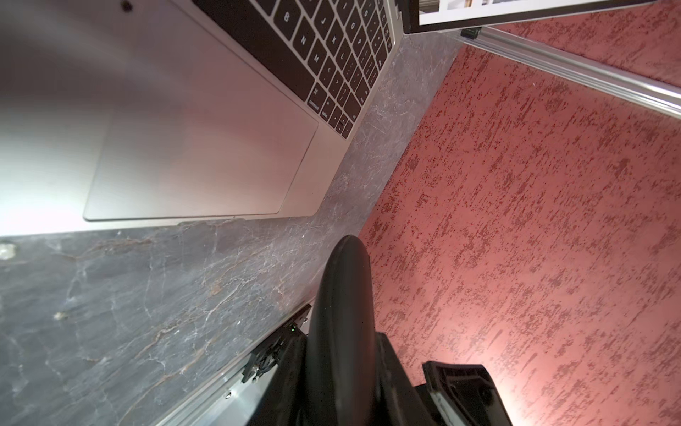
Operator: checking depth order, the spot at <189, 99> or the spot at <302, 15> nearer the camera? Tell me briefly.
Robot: The spot at <189, 99> is nearer.
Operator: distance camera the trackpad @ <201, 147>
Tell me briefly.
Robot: Roughly 12.4cm from the viewpoint.
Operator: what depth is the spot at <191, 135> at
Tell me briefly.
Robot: Roughly 11.6cm from the viewpoint.
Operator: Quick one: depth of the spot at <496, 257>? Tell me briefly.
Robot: Estimated at 63.2cm.
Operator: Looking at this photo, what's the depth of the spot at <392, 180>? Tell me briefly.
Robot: I'd estimate 72.0cm.
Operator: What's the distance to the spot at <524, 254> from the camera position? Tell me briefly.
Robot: Estimated at 61.1cm.
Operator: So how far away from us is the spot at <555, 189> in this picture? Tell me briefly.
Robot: It's about 58.7cm away.
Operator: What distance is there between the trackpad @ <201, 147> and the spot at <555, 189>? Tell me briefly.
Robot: Around 76.4cm.
